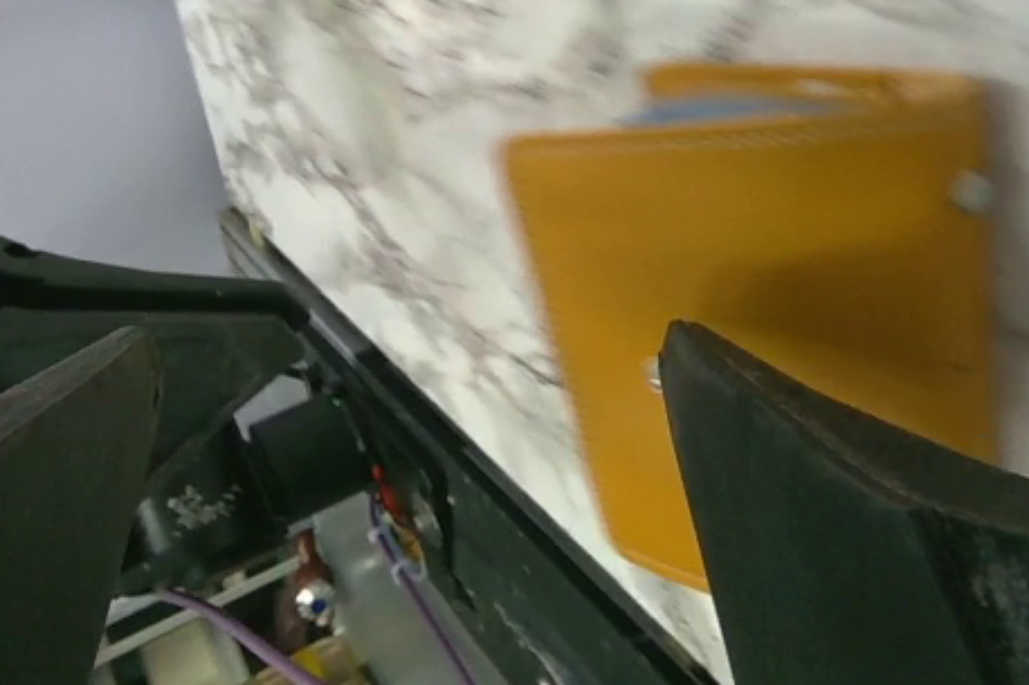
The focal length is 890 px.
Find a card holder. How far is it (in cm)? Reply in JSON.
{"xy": [794, 212], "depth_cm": 13.9}
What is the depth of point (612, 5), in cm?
19.9
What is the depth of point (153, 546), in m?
0.434
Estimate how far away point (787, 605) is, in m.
0.095
